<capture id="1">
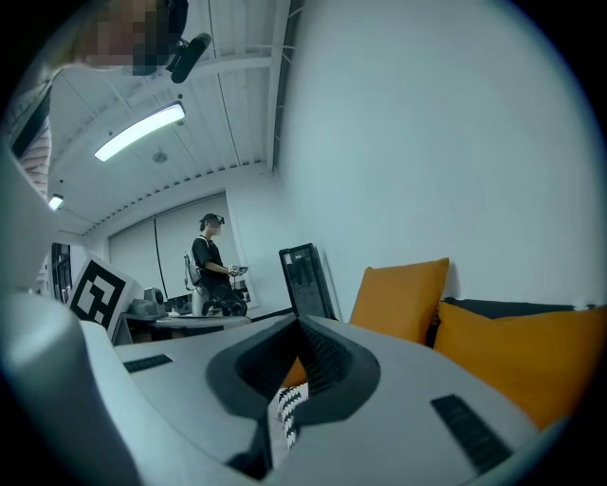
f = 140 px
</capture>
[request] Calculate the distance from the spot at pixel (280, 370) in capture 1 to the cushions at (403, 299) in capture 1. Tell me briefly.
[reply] Estimated: 47.6 centimeters.
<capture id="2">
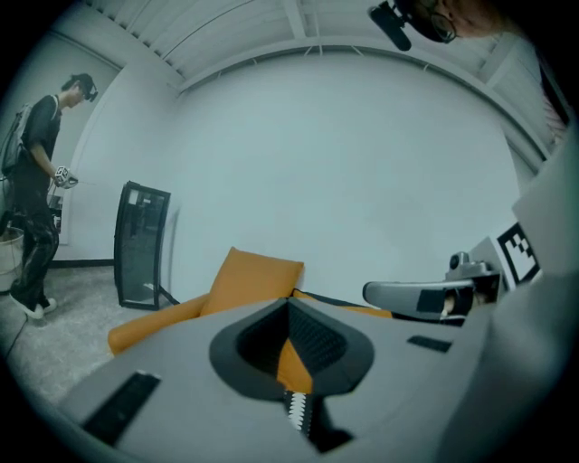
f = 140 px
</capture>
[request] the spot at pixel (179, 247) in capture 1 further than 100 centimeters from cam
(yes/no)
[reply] yes
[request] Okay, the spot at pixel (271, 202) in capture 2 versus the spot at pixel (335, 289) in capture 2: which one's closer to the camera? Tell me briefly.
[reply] Going with the spot at pixel (335, 289) in capture 2.
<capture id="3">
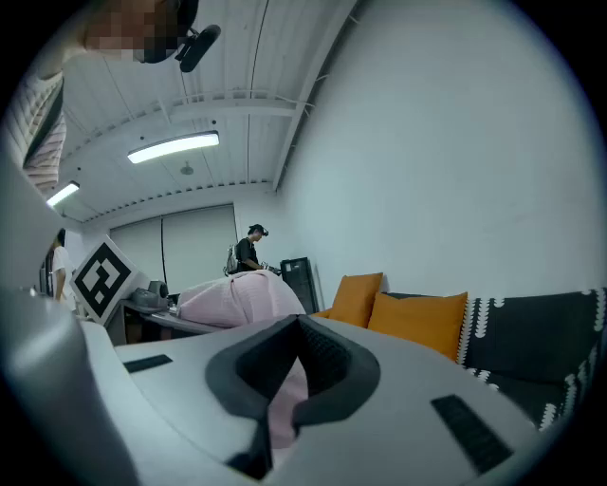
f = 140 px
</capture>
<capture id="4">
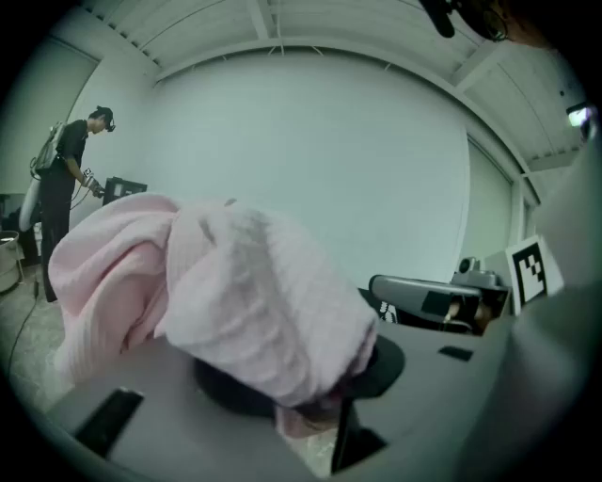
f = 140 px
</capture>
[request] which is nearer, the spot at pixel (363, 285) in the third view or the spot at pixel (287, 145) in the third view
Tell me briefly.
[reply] the spot at pixel (363, 285) in the third view
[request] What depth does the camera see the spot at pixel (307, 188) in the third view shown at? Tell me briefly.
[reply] 186.2 centimeters from the camera.
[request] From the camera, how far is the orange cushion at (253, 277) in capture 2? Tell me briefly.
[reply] Estimated at 54.9 centimeters.
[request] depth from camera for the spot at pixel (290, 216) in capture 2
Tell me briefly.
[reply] 71.7 centimeters from the camera.
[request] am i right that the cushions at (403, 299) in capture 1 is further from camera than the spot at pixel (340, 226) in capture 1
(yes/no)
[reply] no
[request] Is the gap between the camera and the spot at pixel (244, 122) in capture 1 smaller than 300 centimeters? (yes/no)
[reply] yes
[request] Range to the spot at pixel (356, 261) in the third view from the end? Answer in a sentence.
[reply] The camera is 61.3 centimeters from the spot at pixel (356, 261) in the third view from the end.
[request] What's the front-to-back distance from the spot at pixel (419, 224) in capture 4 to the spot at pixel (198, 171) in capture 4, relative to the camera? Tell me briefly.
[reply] by 25.1 centimeters
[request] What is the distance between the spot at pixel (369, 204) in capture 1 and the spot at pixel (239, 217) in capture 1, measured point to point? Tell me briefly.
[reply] Straight line: 227.5 centimeters.
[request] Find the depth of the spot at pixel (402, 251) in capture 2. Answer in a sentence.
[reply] I'd say 55.5 centimeters.
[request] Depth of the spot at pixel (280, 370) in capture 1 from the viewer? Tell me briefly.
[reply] Maybe 7.6 centimeters.
